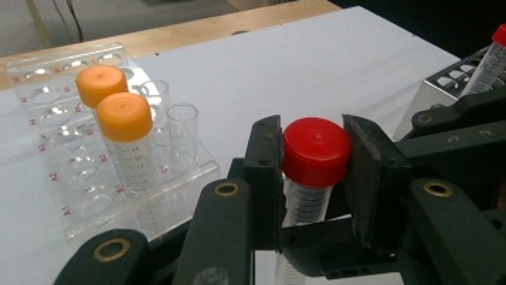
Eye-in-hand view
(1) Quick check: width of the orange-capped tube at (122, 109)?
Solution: 0.8in
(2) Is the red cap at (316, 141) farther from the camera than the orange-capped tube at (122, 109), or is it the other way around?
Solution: the orange-capped tube
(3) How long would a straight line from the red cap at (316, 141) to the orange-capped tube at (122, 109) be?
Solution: 3.3in
